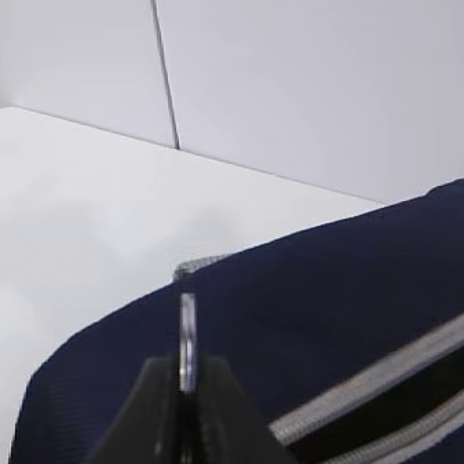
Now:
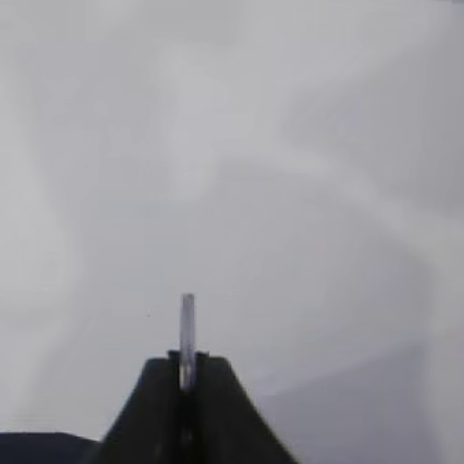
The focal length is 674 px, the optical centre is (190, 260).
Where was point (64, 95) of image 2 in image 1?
[171, 221]
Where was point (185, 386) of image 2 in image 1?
on the gripper
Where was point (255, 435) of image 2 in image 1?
on the gripper
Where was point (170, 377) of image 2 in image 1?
on the gripper
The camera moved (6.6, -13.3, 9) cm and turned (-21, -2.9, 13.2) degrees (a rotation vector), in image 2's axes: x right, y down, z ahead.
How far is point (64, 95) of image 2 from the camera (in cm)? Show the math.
Same point in image 1: (171, 221)
Lens distortion: small
With the camera's turn undone = (171, 221) rotated by (21, 2.9, -13.2) degrees = (165, -40)
Parallax in y = -40 - 95 = -135 px
Pixels from centre = -40 - 260 = -300 px
Depth = (focal length * move down - pixels from centre * move ahead) / parallax = (674 * (-13.3) - (-300) * 9) / (-135) = (-8964.2 - (-2700)) / (-135) = -6264.2 / (-135) = 46.4 cm
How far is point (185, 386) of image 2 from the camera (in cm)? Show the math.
Same point in image 1: it moves with the camera, so can't triangulate
Depth ≈ 10.4 cm
